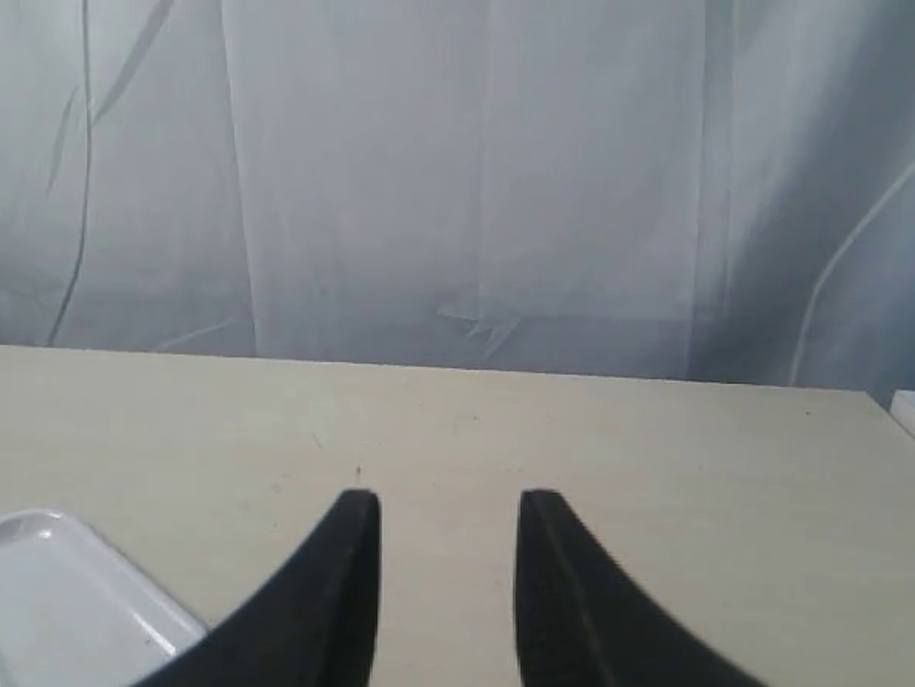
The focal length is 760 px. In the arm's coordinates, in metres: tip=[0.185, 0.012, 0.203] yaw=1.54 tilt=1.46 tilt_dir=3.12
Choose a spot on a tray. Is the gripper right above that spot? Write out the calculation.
Tray: pixel (55, 614)
Where the gripper would land: below the image
Offset right in the image ≈ -0.208 m
Offset up in the image ≈ 0.209 m
Image right, in the arm's axes = (cos(yaw), sin(yaw)) = (cos(1.54), sin(1.54)) = (0.031, 1.000)
Image up, in the arm's axes = (-sin(yaw), cos(yaw)) = (-1.000, 0.031)
Move = offset right × image right + offset up × image up = -0.208 × (0.031, 1.000) + 0.209 × (-1.000, 0.031) = (-0.215, -0.202) m
New position = tip + move = (0.185, 0.012) + (-0.215, -0.202) = (-0.030, -0.190) m
Length of the move = √((-0.215)² + (-0.202)²) = 0.295 m
Lined up (within 0.02 m)? 0.295 ≥ 0.02, so no
